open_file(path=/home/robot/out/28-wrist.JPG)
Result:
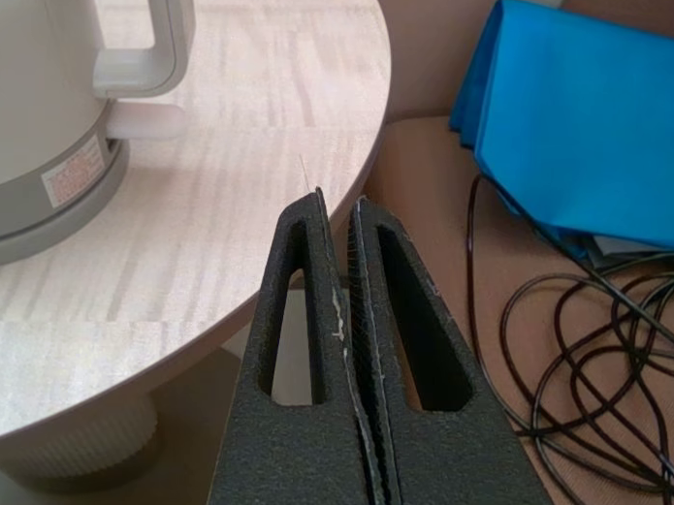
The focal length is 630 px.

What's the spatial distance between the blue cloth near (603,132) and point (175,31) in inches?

21.3 inches

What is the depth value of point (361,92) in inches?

15.1 inches

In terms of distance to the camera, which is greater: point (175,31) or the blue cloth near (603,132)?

The blue cloth near (603,132)

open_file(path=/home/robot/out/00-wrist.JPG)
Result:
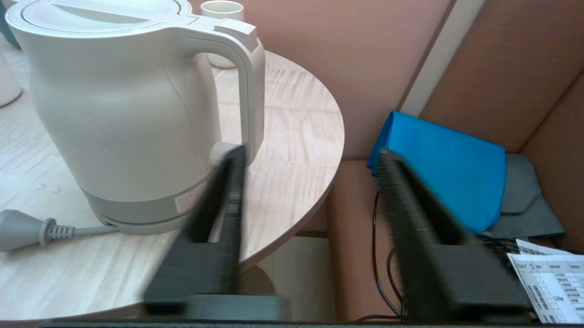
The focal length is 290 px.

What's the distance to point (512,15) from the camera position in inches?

22.4 inches

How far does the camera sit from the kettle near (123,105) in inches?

7.4 inches

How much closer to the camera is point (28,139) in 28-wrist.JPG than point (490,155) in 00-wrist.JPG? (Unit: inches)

17.4 inches

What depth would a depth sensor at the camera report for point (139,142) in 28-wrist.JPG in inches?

13.6 inches

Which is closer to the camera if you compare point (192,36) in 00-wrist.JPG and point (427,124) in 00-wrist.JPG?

Point (192,36) in 00-wrist.JPG

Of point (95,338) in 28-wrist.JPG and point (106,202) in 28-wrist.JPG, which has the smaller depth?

Point (95,338) in 28-wrist.JPG

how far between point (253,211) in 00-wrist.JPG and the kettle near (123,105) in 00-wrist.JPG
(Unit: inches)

6.7 inches

